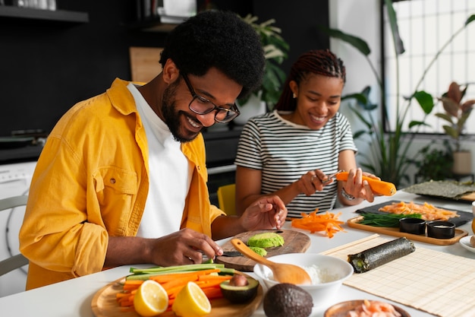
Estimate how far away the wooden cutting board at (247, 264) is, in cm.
146.3
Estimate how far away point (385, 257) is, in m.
1.311
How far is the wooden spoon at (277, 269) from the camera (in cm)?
110.3
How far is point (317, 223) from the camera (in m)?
1.687
